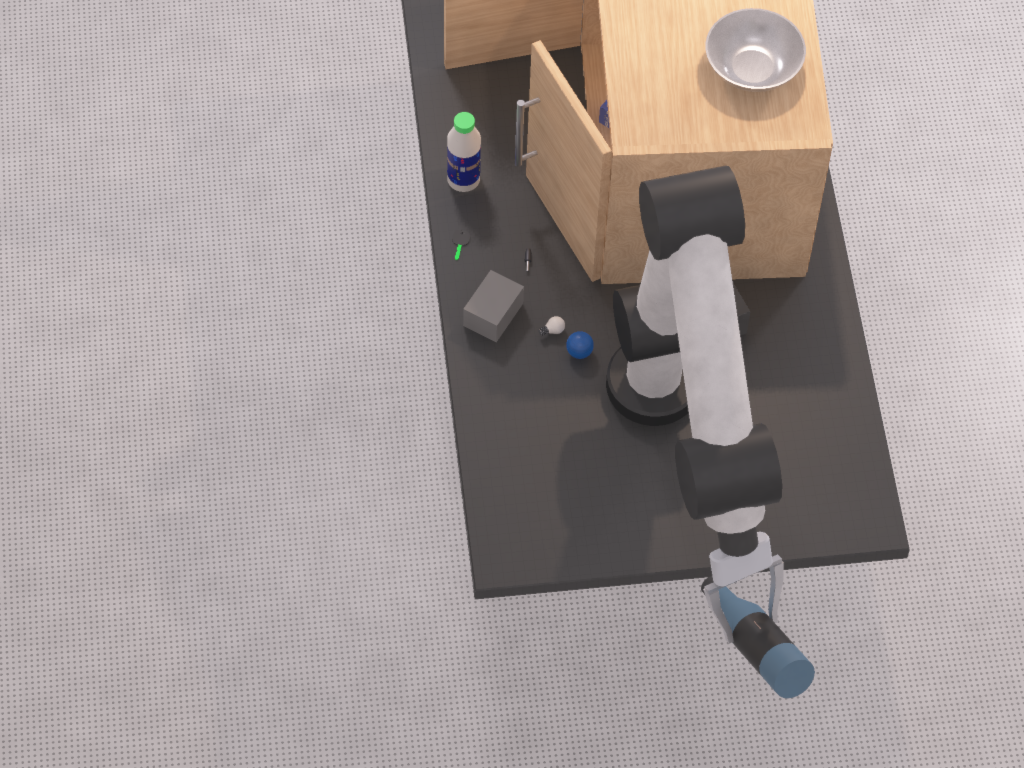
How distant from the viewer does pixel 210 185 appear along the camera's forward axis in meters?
5.123

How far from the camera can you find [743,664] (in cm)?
466.3

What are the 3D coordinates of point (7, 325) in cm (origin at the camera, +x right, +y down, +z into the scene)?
(-87.7, -10.2, 496.4)

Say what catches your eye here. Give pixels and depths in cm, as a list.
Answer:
- bowl (755, 49): 404.0 cm
- block (493, 306): 415.0 cm

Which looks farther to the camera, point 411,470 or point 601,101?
point 411,470

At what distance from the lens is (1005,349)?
4.983 m

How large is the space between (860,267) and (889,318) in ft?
0.377

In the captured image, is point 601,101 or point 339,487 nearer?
point 601,101

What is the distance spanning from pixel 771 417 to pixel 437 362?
3.185 ft

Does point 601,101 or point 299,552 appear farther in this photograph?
point 299,552

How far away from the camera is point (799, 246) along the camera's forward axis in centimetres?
417.2

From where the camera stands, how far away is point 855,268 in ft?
16.608

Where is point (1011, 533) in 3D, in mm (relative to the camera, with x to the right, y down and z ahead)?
(839, 251, 4797)

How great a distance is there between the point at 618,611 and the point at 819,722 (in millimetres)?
376

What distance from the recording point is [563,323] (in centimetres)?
416.8

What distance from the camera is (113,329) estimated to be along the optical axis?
4964 mm

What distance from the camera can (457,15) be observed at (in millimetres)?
4312

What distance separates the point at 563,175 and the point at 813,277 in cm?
41.1
